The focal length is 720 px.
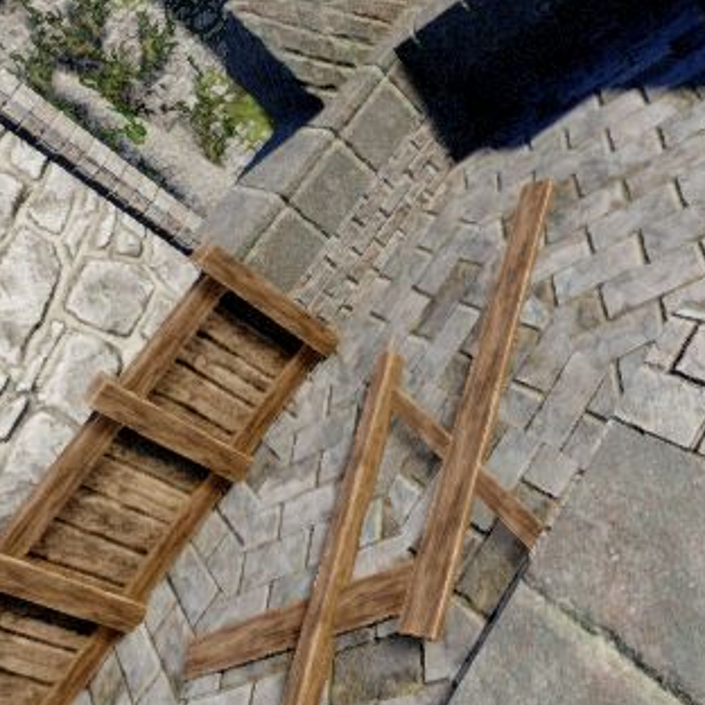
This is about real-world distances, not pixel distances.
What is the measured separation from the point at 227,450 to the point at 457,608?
92.9 inches

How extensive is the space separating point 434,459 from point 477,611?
0.95 meters

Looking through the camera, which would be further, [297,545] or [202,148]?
[202,148]

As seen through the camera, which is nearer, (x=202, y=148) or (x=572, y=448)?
(x=572, y=448)

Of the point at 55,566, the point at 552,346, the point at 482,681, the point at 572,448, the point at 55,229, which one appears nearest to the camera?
the point at 482,681

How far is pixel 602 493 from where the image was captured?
209cm

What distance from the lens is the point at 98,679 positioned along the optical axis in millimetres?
5516

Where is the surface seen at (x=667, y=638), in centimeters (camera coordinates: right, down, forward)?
(79, 70, 176)

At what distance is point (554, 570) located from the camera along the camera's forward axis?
6.84ft

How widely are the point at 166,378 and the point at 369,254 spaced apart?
67.9 inches

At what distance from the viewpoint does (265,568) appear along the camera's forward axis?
15.7 ft

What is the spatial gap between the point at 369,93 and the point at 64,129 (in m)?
5.39

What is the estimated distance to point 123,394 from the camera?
4.97 meters

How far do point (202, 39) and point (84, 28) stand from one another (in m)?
5.15

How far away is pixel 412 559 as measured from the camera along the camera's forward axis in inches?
156

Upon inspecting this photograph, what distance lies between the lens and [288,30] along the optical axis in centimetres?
515

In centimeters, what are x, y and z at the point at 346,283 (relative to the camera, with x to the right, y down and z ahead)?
(-1, -55, 563)

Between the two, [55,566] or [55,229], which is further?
[55,229]

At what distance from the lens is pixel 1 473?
641cm

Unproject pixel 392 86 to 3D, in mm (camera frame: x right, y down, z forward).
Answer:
(320, -2026, 5338)

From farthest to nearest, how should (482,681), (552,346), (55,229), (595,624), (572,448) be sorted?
(55,229), (552,346), (572,448), (482,681), (595,624)

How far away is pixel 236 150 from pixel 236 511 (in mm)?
34211

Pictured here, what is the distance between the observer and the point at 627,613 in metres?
1.87
